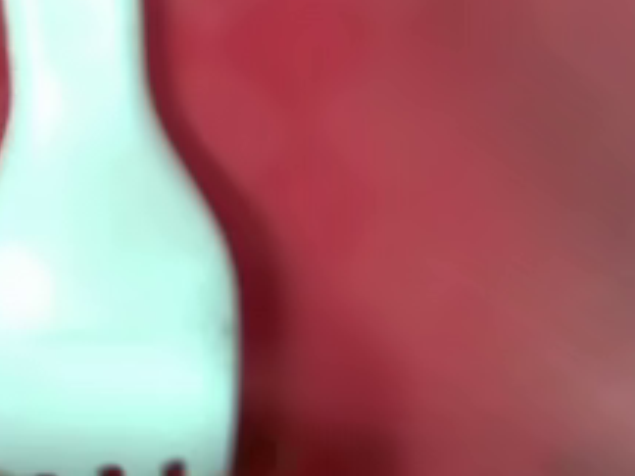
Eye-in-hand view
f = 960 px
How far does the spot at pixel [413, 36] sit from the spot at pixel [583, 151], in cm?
approx. 2.2 cm
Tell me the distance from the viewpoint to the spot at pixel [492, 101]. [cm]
approx. 9.8 cm
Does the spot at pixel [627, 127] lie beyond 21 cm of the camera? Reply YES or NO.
NO
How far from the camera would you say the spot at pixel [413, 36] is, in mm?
approx. 95 mm
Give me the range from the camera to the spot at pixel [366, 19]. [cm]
approx. 9.3 cm
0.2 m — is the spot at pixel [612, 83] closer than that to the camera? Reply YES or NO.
YES
